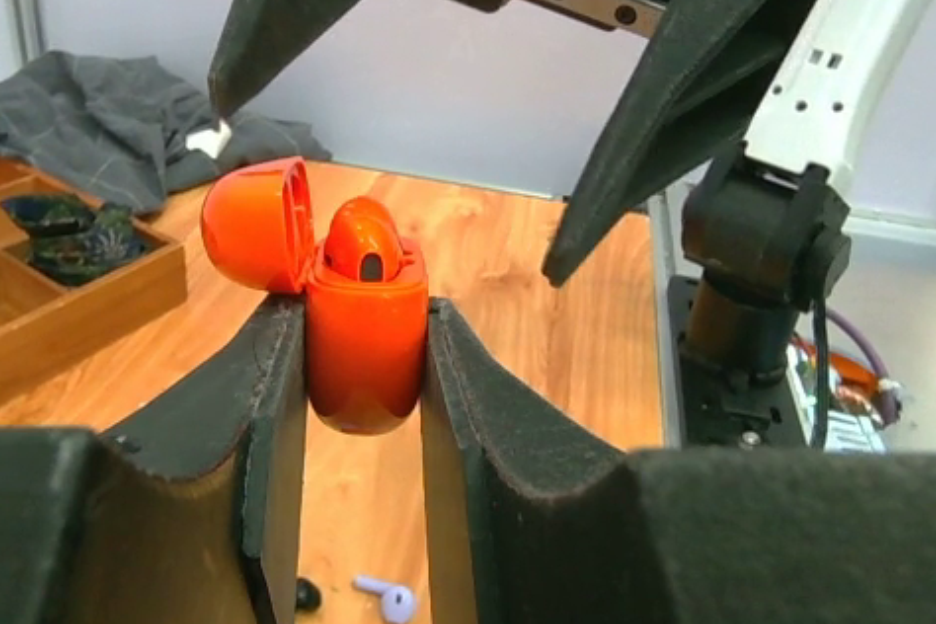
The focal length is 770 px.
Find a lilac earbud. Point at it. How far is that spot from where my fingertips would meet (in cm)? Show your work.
Where the fingertips would meet: pixel (365, 306), depth: about 14.9 cm
Lilac earbud: pixel (399, 603), depth: about 34.9 cm
Ahead = object depth - fingertip depth = 34.9 - 14.9 = 20.0 cm
Right of the fingertips: about 1.4 cm
Down from the fingertips: about 16.0 cm
Straight-line distance = sqrt(ahead^2 + right^2 + down^2) = sqrt(20.0^2 + 1.4^2 + 16.0^2) = 25.7 cm
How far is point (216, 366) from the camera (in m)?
0.102
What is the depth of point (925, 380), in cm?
52.3
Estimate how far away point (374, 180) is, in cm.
76.2
